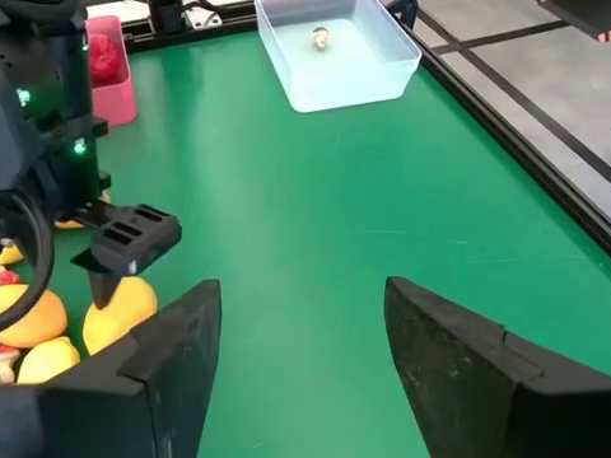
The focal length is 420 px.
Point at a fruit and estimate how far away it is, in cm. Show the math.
Position in the image: (129, 309)
Edges: (83, 335), (150, 287)
Size in the image = √((150 - 83)² + (335 - 287)²) = 82 px
Physical size ≈ 7.2 cm
Depth = focal length × physical size / size in the image = 420 × 7.2 / 82 = 36.9 cm
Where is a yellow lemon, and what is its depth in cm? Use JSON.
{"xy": [52, 356], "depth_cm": 35.5}
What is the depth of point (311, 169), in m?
0.544
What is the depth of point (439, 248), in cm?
47.3
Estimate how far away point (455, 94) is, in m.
0.631
